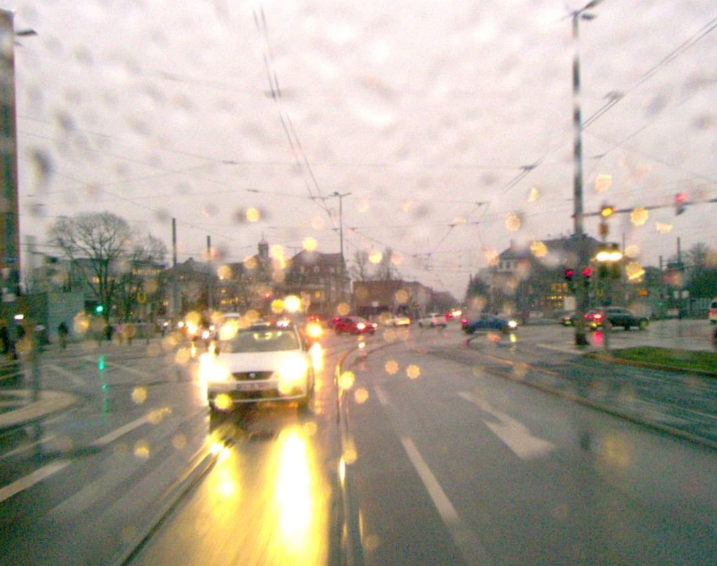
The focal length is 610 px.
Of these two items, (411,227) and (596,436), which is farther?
(411,227)

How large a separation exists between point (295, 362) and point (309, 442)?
9.30 ft

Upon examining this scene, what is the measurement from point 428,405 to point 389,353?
14968 mm

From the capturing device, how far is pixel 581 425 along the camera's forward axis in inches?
332

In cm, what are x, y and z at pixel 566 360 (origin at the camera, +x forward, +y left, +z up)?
(1899, -659, -246)

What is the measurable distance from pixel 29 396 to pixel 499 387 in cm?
1122

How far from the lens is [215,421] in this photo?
10.1m

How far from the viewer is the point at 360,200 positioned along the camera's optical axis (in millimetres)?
21675

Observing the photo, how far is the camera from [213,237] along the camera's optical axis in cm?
6711

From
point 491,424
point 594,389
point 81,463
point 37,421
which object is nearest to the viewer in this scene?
point 81,463

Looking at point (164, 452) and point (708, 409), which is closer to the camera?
point (164, 452)

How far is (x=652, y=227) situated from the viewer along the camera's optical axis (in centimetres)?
1833

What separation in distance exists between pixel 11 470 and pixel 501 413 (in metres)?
6.90

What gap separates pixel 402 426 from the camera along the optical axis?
9.09 m

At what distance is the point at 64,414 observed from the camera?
11.8m

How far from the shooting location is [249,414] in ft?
33.6

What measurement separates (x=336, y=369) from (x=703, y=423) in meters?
11.9

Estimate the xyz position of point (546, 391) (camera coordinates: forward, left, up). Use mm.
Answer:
(12101, -3802, -2196)

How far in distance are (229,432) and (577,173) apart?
803 inches

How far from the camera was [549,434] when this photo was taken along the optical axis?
7.94 metres

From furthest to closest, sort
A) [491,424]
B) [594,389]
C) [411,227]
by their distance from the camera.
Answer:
[411,227] → [594,389] → [491,424]

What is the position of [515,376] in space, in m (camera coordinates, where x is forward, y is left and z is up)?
(14.98, -3.91, -2.33)

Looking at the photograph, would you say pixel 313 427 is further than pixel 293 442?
Yes
